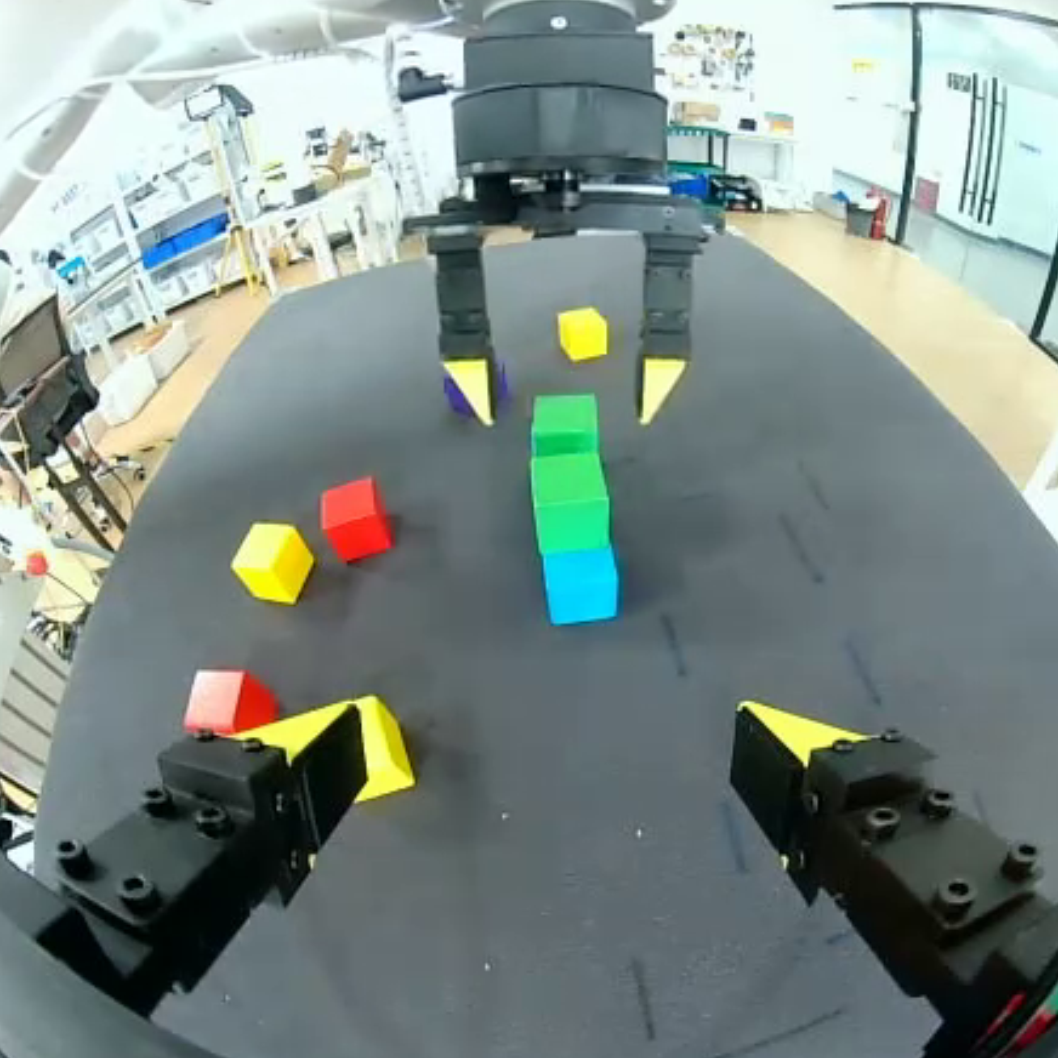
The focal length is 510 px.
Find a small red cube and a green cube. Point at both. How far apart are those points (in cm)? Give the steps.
Small red cube: pixel (353, 522), depth ≈ 24.8 cm
Green cube: pixel (564, 481), depth ≈ 20.9 cm
Difference across the image ≈ 11.0 cm
Depth difference = 24.8 - 20.9 = 3.9 cm
Straight-line distance = √(difference across the image² + depth difference²) = √(11.0² + 3.9²) = 11.7 cm
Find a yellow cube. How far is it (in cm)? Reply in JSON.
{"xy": [272, 561], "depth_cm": 22.9}
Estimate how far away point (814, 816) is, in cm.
6.5
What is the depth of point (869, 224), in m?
3.157
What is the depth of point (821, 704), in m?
0.194
